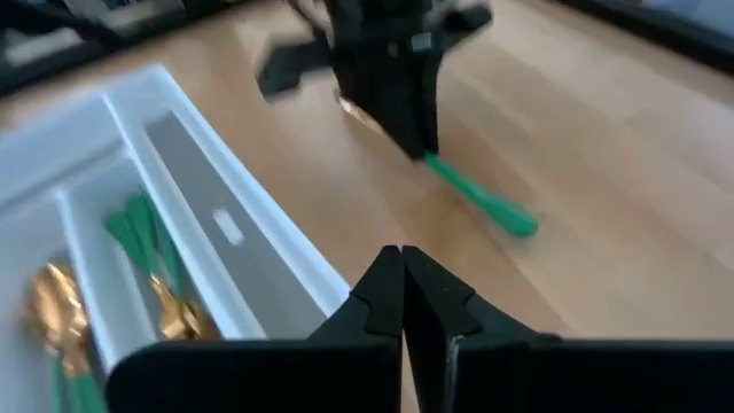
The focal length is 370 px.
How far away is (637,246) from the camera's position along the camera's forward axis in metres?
0.227

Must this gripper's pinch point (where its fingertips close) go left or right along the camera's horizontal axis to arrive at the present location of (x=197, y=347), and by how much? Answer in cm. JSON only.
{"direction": "left", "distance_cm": 2.7}

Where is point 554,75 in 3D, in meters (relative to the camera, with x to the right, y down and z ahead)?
(0.173, -0.122, 0.346)

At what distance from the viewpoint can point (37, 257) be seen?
298mm

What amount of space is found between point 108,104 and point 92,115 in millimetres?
22

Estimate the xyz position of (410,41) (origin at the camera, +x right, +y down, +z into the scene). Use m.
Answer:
(0.027, -0.106, 0.240)

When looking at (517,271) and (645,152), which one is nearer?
(517,271)

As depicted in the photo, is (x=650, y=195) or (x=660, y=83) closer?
(x=650, y=195)

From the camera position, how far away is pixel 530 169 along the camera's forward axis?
0.922ft

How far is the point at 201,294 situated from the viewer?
23.9 centimetres

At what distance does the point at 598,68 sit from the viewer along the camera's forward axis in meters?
0.340

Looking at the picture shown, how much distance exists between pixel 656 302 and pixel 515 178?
0.115 meters

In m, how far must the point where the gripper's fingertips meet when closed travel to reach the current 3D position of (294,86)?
0.158

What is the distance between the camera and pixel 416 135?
0.889ft

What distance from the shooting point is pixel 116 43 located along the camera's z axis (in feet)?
1.855

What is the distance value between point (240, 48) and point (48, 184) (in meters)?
0.280

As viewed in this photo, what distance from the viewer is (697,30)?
0.321 meters

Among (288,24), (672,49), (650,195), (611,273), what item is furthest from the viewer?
(288,24)

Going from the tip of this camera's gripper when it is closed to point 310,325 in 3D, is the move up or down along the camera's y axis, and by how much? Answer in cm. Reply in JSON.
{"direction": "down", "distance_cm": 5.3}

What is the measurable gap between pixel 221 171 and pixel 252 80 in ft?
0.562

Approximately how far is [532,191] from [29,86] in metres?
0.702

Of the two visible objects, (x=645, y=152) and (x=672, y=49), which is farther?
(x=672, y=49)

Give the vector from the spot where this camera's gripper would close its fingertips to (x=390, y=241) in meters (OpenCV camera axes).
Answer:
(0.006, 0.006, 0.155)

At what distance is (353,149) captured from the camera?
33.3cm

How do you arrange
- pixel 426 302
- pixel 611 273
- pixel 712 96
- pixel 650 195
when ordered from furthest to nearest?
pixel 712 96
pixel 650 195
pixel 611 273
pixel 426 302

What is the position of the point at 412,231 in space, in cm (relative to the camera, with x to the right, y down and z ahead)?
(3.2, 1.7, 26.6)

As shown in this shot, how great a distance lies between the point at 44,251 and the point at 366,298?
0.347 m
